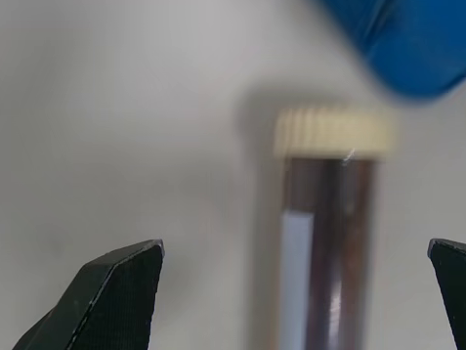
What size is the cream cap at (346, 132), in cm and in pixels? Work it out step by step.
Real size ≈ 3.4 cm
Endpoints: (276, 132), (393, 133)
Size in pixels = √((393 − 276)² + (133 − 132)²) = 117 px
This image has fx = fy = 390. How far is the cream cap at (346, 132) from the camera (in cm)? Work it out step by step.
Depth = focal length × real size ÷ size in pixels = 390 × 3.4 ÷ 117 = 11.3 cm
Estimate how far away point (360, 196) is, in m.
0.11
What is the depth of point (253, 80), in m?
0.13
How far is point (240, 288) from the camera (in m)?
0.14
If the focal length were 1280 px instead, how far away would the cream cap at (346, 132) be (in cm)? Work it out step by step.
Depth = focal length × real size ÷ size in pixels = 1280 × 3.4 ÷ 117 = 37.2 cm
